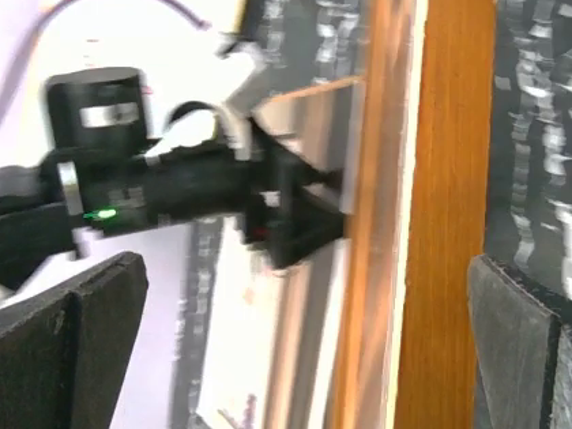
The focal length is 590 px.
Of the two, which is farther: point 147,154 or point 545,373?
point 147,154

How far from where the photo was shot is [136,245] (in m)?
0.957

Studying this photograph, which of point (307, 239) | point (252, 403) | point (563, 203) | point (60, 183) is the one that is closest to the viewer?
point (563, 203)

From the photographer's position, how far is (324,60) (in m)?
0.603

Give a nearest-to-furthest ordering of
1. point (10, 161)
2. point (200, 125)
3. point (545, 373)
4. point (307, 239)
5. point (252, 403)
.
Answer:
1. point (545, 373)
2. point (200, 125)
3. point (307, 239)
4. point (252, 403)
5. point (10, 161)

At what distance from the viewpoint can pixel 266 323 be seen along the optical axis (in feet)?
2.102

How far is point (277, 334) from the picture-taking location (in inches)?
24.03

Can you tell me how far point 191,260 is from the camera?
2.963 ft

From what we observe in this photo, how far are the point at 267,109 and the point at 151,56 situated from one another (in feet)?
0.721

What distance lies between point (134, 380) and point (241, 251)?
0.358 m

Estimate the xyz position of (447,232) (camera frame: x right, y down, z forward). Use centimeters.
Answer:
(4.5, 0.5, 16.0)

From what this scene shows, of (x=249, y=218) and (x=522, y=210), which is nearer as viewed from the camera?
(x=522, y=210)

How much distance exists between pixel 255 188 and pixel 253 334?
0.257m

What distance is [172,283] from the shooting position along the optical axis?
3.197 ft

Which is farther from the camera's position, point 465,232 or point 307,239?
point 307,239

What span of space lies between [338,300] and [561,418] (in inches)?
16.83

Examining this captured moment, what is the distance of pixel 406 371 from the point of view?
0.154 metres

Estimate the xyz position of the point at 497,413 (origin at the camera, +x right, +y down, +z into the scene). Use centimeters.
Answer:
(4.4, 4.1, 12.0)

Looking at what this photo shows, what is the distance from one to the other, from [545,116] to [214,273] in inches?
21.49

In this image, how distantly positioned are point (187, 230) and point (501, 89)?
651 mm

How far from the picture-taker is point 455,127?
16.3 centimetres

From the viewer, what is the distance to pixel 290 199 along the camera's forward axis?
0.439 metres

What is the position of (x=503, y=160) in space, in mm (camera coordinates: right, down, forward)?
(138, -34, 362)
